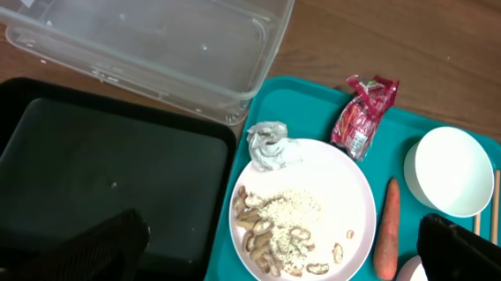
the plate at (326, 175) left/right of gripper ... Right
fingers to the plate at (326, 175) forward along the gripper's pointing direction ... 24 centimetres
